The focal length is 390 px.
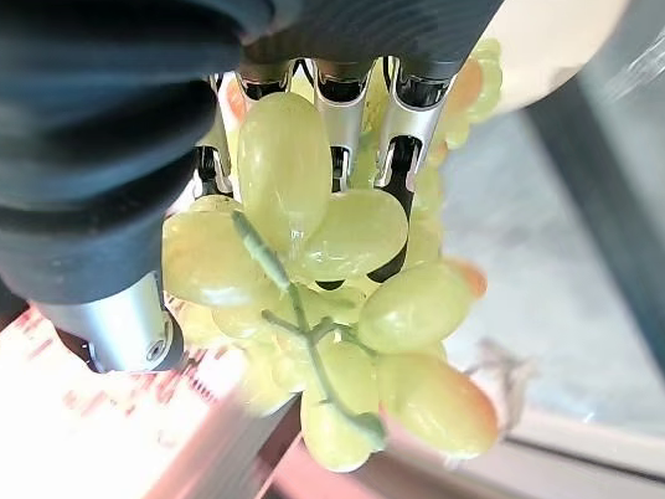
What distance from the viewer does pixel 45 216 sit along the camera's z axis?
0.05 meters

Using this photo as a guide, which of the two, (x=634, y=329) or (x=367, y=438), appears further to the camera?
(x=634, y=329)

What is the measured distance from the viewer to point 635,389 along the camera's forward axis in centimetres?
61.1

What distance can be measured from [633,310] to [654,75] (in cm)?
30.0

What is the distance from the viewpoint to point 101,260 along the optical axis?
0.190 feet

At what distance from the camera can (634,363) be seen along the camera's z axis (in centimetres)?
57.7

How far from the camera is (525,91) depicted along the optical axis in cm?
37.9

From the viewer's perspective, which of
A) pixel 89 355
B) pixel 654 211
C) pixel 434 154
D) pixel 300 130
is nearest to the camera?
pixel 89 355

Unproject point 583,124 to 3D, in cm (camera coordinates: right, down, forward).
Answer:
(23.6, -11.7, 40.0)

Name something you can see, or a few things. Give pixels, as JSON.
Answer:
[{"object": "grapes", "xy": [330, 276]}, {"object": "plate", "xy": [573, 9]}]

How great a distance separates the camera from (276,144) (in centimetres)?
10.1

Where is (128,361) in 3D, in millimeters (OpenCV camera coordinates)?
(-47, 26, 86)

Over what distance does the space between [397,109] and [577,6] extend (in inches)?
11.47

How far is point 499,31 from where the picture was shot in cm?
36.3

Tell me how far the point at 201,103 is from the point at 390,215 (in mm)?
65

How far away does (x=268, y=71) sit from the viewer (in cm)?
11.5

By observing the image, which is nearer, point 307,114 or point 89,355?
point 89,355

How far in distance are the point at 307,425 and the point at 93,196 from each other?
11.1 cm
